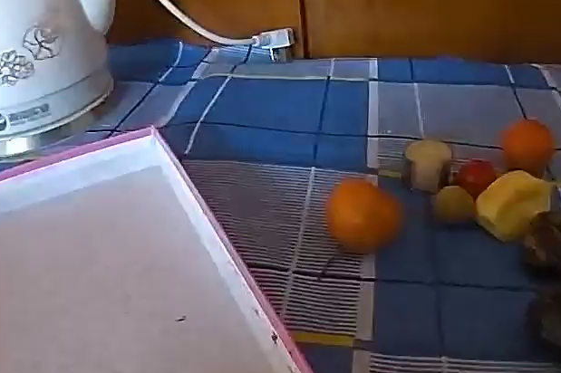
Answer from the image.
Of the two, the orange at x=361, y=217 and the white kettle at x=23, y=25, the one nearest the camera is the orange.
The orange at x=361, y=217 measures 40 millimeters across.
